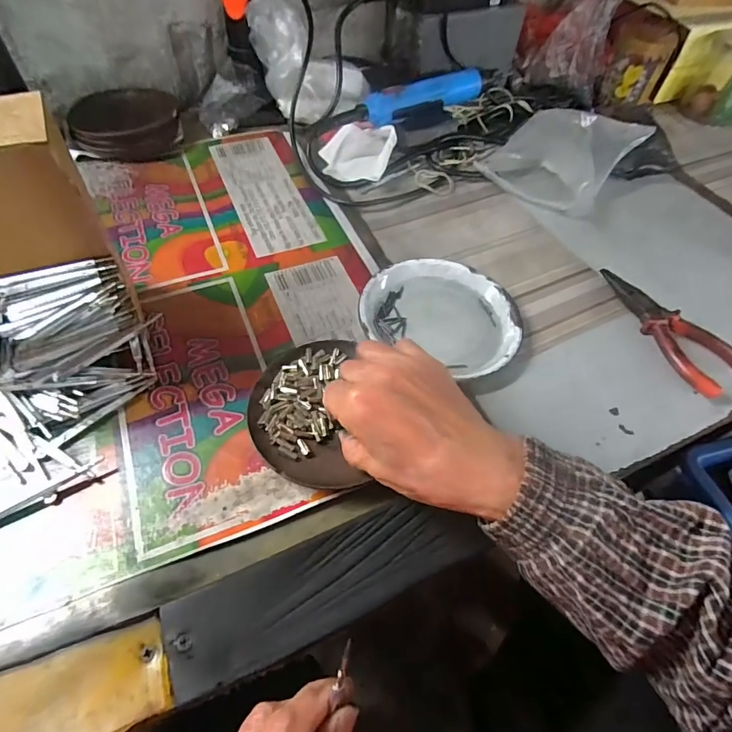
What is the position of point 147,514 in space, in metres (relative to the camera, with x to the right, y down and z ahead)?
(-0.136, 0.092, 0.277)

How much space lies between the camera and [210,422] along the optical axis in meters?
0.319

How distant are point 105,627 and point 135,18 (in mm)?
593

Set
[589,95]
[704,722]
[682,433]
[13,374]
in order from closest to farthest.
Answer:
[704,722]
[13,374]
[682,433]
[589,95]

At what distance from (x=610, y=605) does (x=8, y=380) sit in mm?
380

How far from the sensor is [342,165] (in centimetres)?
51.0

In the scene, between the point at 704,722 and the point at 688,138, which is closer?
the point at 704,722

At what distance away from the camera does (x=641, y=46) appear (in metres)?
0.601

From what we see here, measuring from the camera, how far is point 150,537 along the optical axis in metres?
0.268

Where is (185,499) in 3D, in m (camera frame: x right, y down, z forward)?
(-0.115, 0.085, 0.285)

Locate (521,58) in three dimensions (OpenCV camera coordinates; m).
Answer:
(0.229, -0.456, 0.660)

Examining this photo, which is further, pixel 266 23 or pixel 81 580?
pixel 266 23

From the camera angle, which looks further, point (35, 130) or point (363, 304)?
point (363, 304)

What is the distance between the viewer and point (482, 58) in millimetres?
659

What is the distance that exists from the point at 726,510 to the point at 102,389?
1.730ft

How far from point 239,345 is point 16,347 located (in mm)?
157

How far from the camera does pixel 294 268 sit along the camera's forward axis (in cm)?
41.5

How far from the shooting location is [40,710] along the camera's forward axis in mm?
219

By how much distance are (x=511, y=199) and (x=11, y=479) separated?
1.693 feet

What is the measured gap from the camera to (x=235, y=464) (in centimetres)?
30.1

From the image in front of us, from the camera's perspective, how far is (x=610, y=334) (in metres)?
0.396

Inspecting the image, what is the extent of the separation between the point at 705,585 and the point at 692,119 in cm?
73.0

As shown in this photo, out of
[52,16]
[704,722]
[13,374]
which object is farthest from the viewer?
[52,16]
